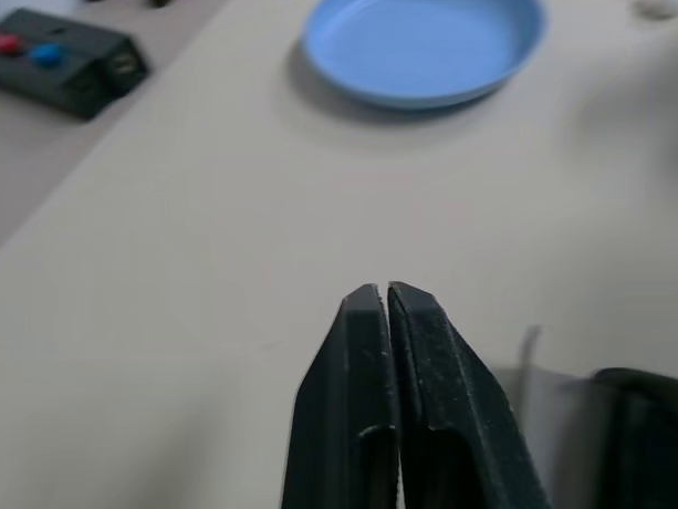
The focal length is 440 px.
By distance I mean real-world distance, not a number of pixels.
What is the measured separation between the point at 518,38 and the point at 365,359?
34.7 centimetres

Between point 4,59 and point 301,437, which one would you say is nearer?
point 301,437

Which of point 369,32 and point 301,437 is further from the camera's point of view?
point 369,32

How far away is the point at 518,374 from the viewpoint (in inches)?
8.06

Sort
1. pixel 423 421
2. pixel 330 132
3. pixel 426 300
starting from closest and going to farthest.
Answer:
pixel 423 421 → pixel 426 300 → pixel 330 132

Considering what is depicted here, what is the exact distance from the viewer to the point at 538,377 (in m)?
0.202

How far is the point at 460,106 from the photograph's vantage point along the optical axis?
0.313m

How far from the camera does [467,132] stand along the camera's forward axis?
0.298 m

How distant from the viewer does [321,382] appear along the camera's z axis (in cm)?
6.7

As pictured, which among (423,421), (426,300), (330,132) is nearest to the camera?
(423,421)

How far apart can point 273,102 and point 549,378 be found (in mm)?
277

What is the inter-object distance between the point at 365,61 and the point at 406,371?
328 millimetres

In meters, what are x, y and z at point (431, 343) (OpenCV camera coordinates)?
(0.015, 0.015, 0.071)

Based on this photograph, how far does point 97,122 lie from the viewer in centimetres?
37.9

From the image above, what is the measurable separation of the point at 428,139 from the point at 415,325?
0.813 ft

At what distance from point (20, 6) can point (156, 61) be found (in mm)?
166

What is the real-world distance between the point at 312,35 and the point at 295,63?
2.7 cm

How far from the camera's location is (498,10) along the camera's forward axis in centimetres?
35.1

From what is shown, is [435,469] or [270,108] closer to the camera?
[435,469]

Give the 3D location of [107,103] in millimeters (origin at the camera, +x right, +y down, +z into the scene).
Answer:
(-205, -134, 381)

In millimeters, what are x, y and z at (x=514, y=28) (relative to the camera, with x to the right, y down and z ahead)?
(139, -179, 337)

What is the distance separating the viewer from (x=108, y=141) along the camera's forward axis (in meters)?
0.361

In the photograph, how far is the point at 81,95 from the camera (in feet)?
1.186
